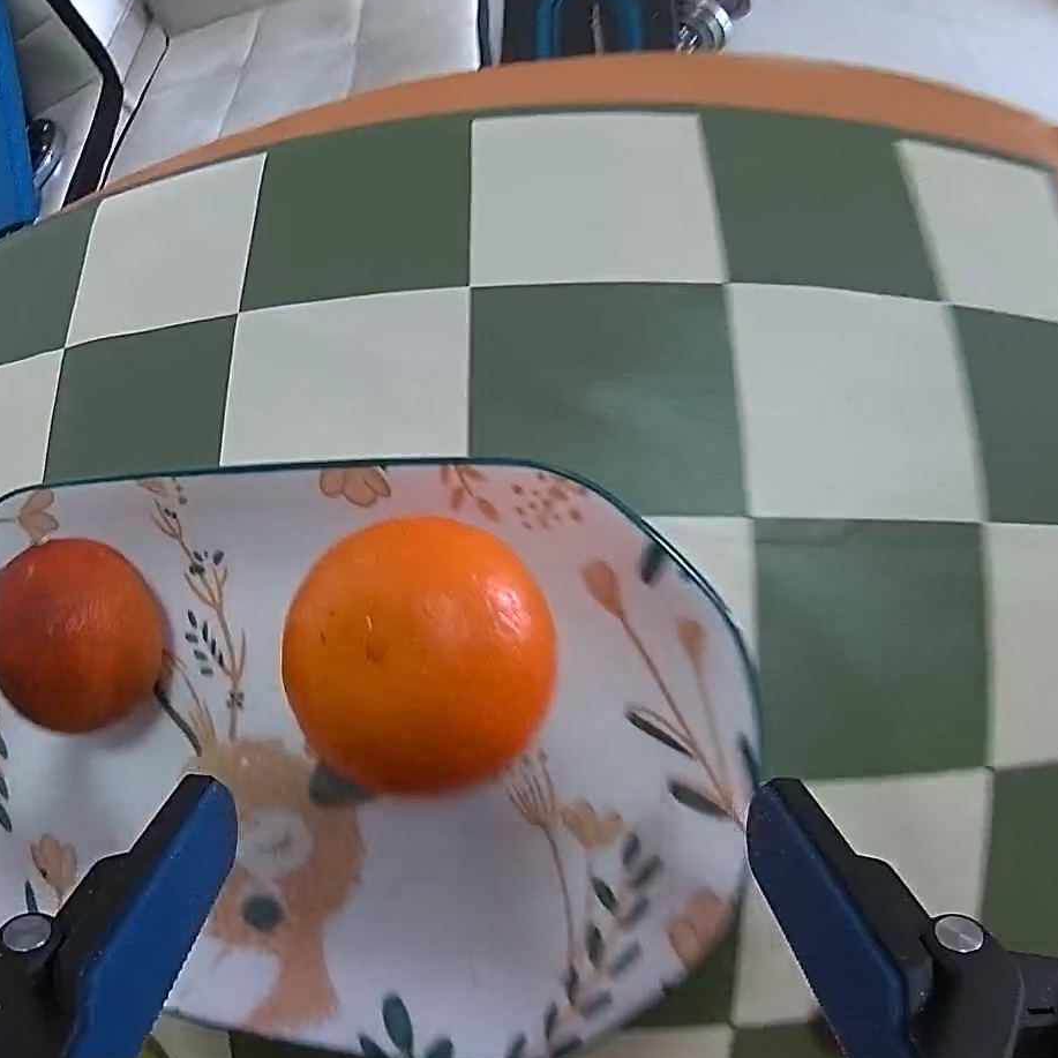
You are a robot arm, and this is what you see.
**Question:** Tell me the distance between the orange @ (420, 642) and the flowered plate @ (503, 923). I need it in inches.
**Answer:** About 3.5in.

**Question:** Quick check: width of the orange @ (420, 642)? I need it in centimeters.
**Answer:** About 6.0cm.

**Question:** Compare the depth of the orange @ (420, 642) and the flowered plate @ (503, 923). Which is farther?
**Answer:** The flowered plate.

